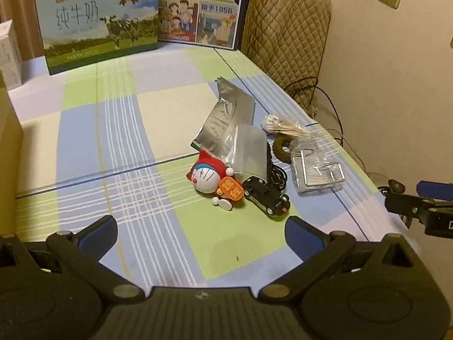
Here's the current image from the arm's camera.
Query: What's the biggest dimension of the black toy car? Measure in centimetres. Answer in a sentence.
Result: Physically, the black toy car is about 6.6 cm in length.
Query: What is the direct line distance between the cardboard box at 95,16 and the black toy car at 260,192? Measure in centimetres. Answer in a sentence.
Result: Measured in 3D, the distance from the cardboard box at 95,16 to the black toy car at 260,192 is 47.4 cm.
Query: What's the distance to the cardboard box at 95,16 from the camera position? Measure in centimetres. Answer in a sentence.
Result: As far as I can tell, the cardboard box at 95,16 is 44.9 cm from the camera.
